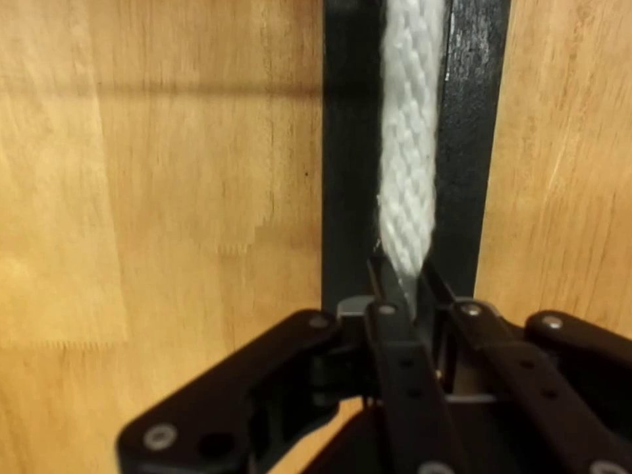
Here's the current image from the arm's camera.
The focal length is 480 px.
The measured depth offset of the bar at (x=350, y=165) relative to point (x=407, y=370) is 10 centimeters.
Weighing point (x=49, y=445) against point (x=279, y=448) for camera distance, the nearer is point (x=279, y=448).
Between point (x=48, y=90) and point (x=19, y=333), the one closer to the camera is point (x=48, y=90).
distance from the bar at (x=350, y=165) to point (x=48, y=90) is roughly 16 centimeters
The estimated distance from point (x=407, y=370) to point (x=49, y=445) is 31 centimeters.
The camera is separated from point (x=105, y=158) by 25 centimeters.
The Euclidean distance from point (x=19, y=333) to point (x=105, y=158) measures 12 centimeters.
